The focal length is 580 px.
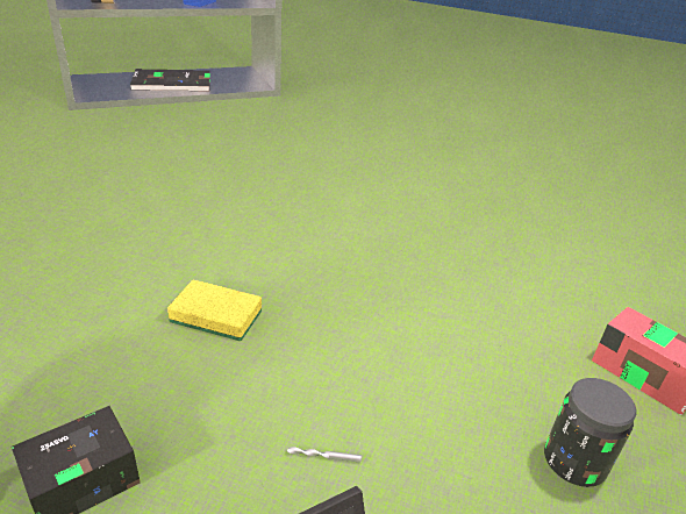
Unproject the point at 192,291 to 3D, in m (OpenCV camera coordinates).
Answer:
(-0.219, 0.050, 0.851)

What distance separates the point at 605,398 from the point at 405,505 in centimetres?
24.4

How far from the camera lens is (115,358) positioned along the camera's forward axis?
2.520 feet

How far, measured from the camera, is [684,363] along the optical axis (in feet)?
2.401

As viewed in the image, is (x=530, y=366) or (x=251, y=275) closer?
(x=530, y=366)

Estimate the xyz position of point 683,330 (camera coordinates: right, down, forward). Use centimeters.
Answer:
(53.1, 11.5, 89.9)

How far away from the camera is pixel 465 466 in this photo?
0.665 meters

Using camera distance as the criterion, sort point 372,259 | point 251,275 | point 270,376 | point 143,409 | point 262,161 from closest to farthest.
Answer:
point 143,409 → point 270,376 → point 251,275 → point 372,259 → point 262,161

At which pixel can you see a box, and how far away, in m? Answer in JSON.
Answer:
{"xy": [655, 359], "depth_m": 0.753}

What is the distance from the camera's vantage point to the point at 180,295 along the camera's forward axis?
0.840 m

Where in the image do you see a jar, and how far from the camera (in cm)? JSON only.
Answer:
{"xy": [590, 432], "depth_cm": 60.5}

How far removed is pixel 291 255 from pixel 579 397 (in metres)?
0.530

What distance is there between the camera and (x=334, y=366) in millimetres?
783

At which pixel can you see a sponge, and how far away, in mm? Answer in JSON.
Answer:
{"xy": [215, 309], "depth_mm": 820}

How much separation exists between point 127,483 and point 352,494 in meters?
0.304

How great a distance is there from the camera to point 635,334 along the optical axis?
0.773m

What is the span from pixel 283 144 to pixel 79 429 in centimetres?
89.2

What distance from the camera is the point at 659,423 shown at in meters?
0.738

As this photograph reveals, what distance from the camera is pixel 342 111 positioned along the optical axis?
5.195 ft

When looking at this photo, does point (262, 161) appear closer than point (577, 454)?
No
